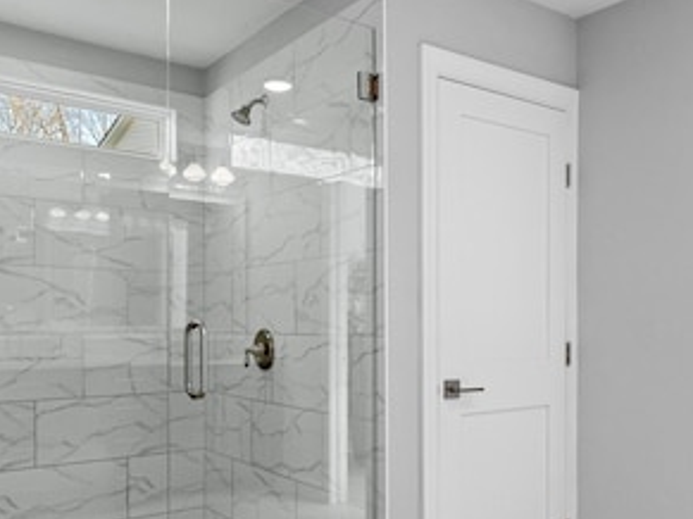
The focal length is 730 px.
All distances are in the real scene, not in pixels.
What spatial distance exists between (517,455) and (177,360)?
4.68 feet

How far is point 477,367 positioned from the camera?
2790 mm

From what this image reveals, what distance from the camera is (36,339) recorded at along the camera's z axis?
2.95 meters

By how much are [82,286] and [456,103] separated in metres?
1.66

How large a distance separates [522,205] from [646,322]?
0.68m

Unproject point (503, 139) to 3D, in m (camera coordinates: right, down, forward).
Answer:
(0.63, -0.47, 2.96)

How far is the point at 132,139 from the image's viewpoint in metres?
2.99

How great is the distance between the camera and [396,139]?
2688 millimetres

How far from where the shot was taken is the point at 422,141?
8.93 ft

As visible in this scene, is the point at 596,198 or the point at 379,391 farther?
the point at 596,198

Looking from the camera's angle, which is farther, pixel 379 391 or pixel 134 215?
pixel 134 215

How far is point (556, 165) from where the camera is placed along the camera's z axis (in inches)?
123

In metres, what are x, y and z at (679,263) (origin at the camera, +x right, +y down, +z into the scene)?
(1.27, 0.02, 2.73)

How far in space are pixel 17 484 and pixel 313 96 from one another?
1.93 m

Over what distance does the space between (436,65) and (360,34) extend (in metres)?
0.30

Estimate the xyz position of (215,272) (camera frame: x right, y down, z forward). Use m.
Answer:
(-0.50, 0.06, 2.82)

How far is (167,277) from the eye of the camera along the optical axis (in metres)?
2.92

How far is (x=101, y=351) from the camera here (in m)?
3.02

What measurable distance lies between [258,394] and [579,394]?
1.39 metres

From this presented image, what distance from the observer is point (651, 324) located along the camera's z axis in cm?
280

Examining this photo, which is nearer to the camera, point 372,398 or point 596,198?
point 372,398
